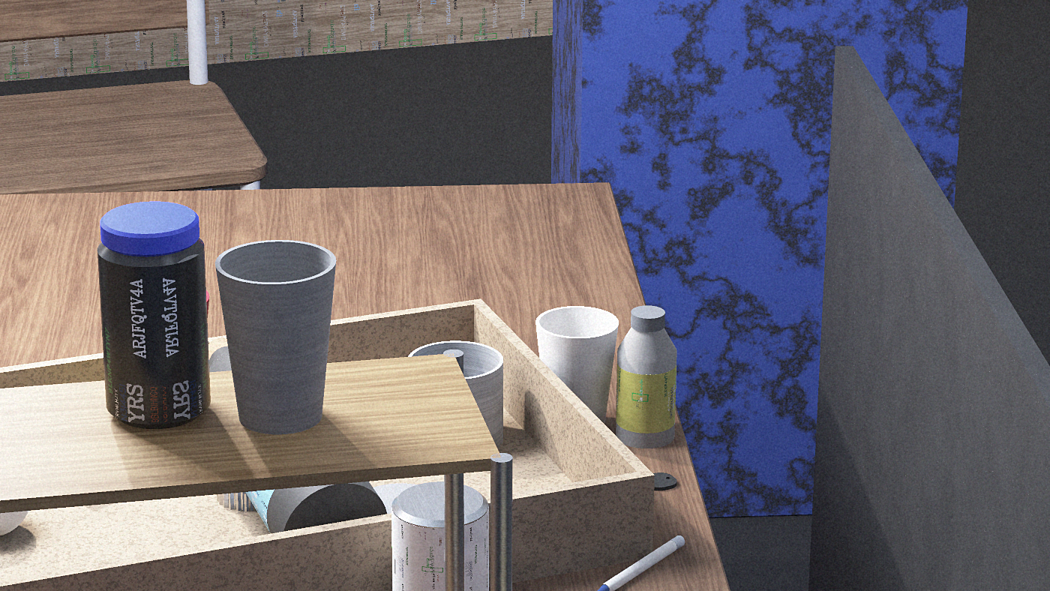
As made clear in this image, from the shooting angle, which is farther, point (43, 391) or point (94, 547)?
point (94, 547)

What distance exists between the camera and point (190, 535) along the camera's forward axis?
2.294m

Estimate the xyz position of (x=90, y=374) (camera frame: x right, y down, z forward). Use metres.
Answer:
(-0.385, 0.070, 2.455)

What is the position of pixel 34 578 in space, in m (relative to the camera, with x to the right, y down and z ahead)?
(-0.367, 0.212, 2.072)

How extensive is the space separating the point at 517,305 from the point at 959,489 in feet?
1.655

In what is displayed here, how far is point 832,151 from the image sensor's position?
3.102 meters

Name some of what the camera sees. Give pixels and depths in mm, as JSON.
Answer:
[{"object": "cup", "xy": [580, 351], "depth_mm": 2436}]

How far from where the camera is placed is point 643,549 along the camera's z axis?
2.263 metres

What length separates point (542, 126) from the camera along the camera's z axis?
5.503 meters

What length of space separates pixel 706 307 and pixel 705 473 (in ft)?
0.830

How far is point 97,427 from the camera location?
5.743ft

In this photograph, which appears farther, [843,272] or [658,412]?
[843,272]

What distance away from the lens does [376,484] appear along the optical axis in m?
2.386

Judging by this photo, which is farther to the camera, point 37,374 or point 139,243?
point 37,374

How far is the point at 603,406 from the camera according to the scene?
247.8 centimetres

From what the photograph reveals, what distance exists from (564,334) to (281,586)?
1.501ft

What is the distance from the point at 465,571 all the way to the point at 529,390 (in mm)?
381

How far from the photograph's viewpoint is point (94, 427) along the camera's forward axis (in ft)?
5.743
